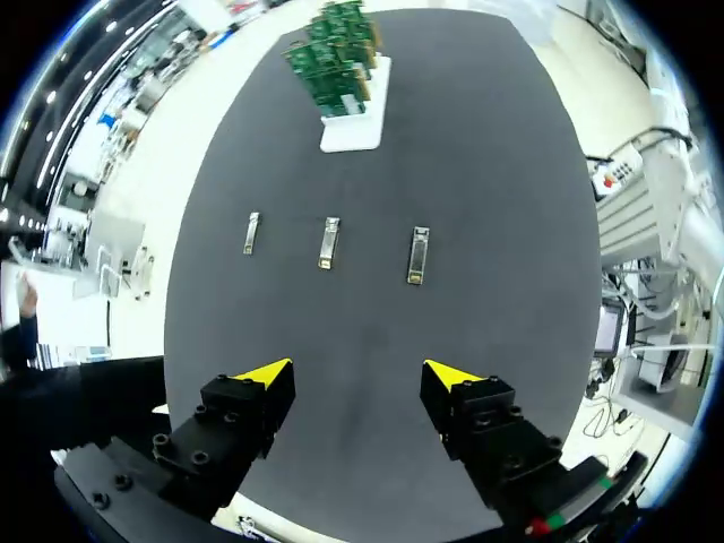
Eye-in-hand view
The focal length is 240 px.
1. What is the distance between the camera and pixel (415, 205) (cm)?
Around 24.7 cm.
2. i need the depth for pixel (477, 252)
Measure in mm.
Around 223 mm.
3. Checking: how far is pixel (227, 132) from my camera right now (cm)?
Around 37.1 cm.
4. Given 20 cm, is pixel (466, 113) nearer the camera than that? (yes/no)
No.
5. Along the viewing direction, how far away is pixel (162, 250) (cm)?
Around 38.2 cm.
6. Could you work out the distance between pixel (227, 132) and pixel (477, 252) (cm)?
Around 50.7 cm.
